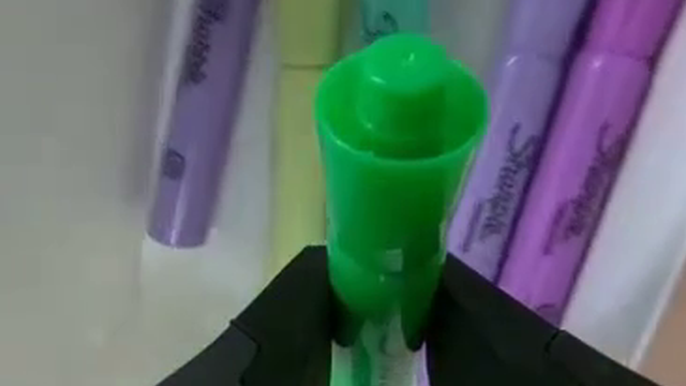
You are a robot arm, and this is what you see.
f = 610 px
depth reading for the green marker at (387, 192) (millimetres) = 67
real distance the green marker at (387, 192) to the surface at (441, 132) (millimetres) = 9
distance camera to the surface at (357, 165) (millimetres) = 66
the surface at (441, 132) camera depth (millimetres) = 66
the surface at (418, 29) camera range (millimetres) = 141
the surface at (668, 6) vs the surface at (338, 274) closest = surface at (338, 274)
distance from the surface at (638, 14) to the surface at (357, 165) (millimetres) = 96
